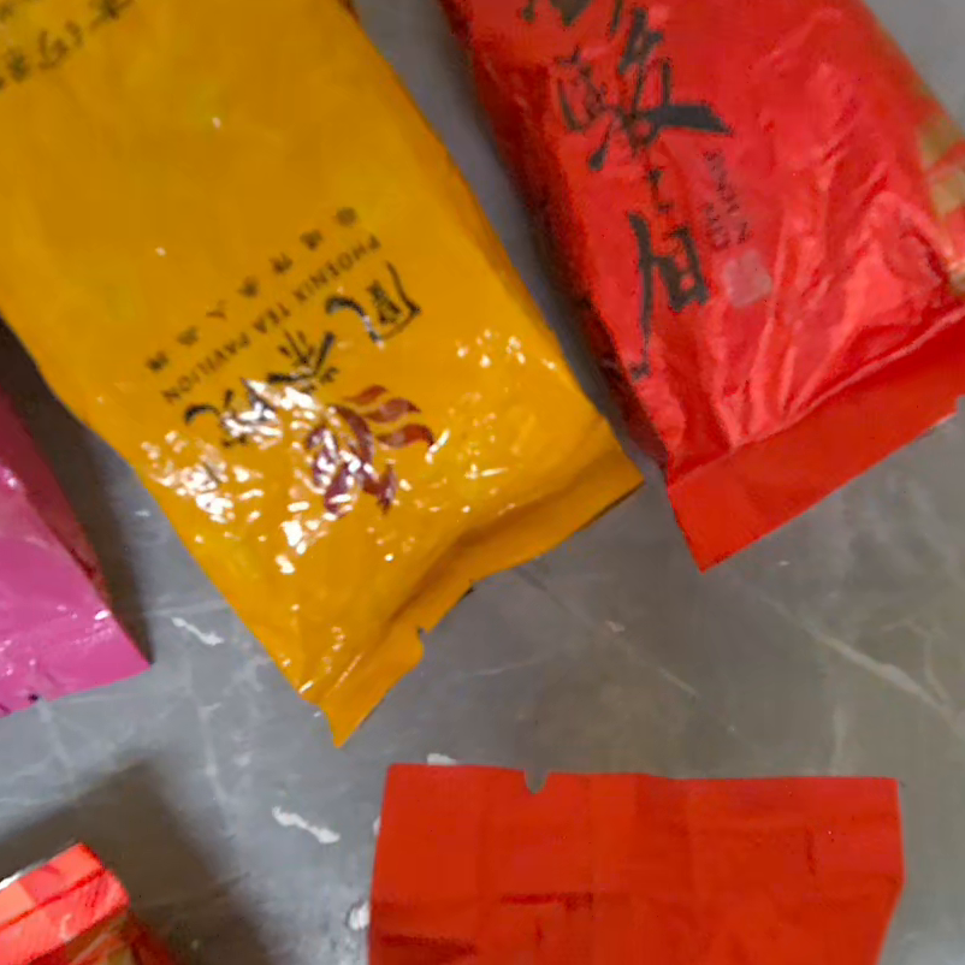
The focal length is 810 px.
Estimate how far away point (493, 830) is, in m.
0.070
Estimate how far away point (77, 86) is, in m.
0.091
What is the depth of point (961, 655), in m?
0.137
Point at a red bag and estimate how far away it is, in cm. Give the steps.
Pixel: (781, 221)
Edge pixels: (545, 224), (889, 40)
Span in pixels = sqrt((889 - 545)**2 + (224 - 40)**2) = 390 px
Physical span ~ 4.5 cm
Distance from the camera = focal length * physical span / span in pixels = 810 * 4.5 / 390 = 9.3 cm
